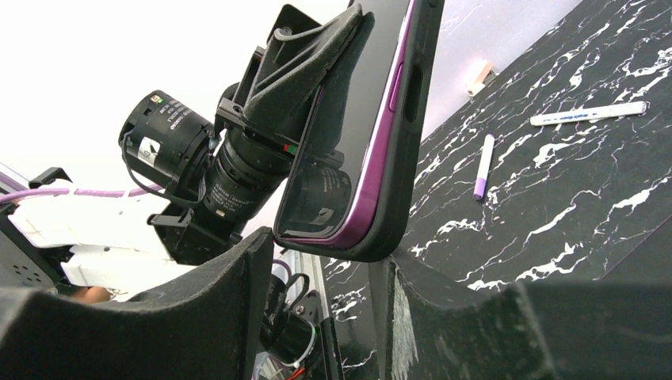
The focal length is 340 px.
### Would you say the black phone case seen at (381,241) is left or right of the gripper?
Right

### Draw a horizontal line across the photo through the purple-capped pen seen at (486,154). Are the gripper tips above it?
No

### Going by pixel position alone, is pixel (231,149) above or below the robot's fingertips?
Above

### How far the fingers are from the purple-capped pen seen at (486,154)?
409 mm

